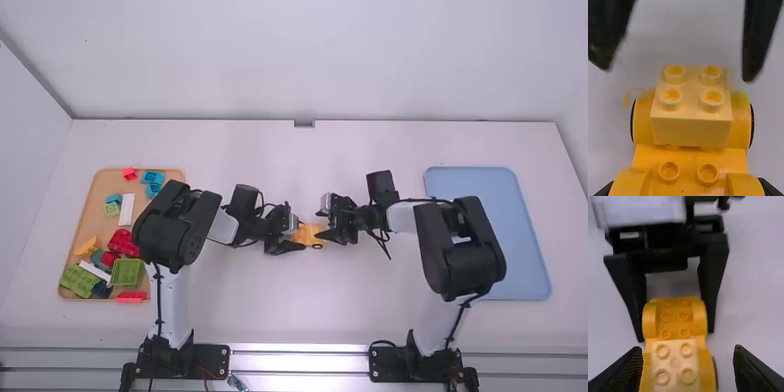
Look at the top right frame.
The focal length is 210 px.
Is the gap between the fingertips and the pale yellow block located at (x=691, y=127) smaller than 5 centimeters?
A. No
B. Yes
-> B.
